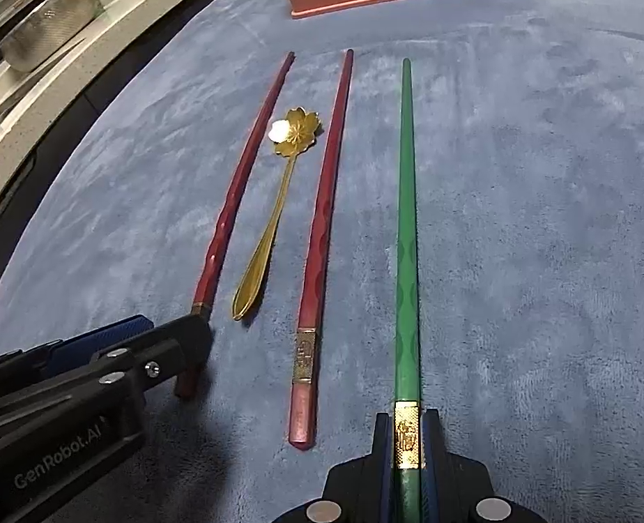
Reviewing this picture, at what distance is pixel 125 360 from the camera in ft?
0.393

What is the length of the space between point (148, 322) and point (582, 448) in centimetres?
17.6

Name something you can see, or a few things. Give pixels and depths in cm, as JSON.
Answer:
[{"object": "green chopstick", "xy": [405, 215], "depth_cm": 16.6}]

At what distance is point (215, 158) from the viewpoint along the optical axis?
24.6 cm

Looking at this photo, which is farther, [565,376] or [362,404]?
[362,404]

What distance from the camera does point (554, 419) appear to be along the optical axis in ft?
0.339

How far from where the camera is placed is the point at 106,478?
0.504ft

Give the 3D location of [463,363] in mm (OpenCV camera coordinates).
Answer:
(43, 31, 125)

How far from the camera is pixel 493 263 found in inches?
5.52

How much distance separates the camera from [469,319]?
13.2 cm

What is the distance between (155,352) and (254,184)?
0.106 m

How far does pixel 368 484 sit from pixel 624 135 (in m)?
0.177

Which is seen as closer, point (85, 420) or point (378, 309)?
point (85, 420)

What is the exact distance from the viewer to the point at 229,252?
194 millimetres

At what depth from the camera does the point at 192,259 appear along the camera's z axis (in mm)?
203

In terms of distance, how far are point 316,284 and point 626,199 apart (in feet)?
0.403

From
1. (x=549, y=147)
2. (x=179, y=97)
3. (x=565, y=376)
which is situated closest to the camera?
(x=565, y=376)

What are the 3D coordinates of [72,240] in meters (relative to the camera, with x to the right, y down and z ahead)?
(-0.180, -0.021, 0.273)
